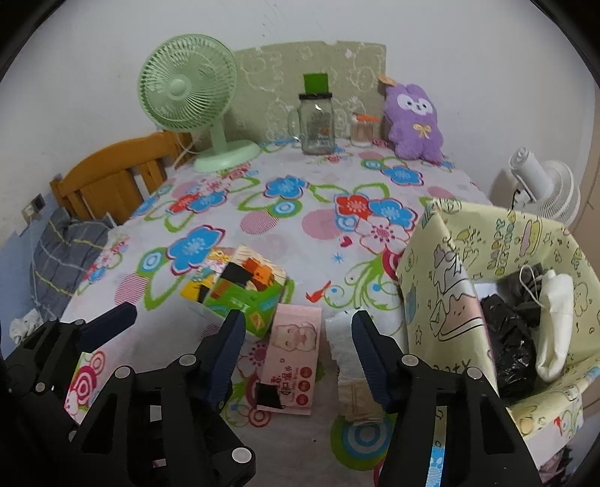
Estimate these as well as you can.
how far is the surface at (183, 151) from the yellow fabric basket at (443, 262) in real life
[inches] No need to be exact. approx. 27 in
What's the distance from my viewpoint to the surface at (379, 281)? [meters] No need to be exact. approx. 0.22 m
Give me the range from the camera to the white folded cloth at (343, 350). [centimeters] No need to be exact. approx. 16 cm
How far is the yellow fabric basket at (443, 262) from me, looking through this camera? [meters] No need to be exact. approx. 0.11 m
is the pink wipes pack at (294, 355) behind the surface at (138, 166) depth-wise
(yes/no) no
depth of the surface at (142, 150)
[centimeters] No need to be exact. approx. 56 cm
